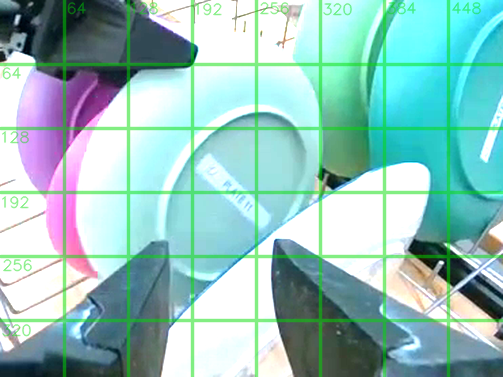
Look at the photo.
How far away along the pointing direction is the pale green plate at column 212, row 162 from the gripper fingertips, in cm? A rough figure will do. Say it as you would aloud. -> Fourteen centimetres.
